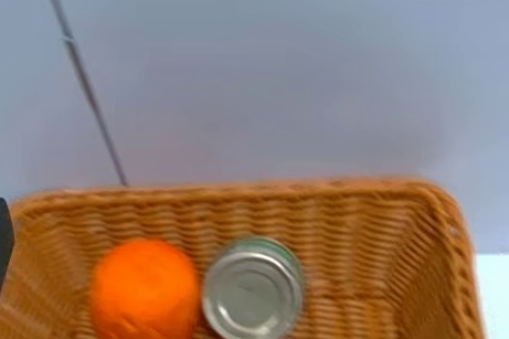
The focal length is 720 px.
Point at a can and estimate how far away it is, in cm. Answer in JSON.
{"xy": [252, 289], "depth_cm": 45.2}
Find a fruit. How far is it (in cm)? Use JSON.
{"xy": [144, 298], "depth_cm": 43.6}
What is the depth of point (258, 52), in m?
0.385
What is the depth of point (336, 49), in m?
0.380
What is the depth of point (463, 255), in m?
0.399
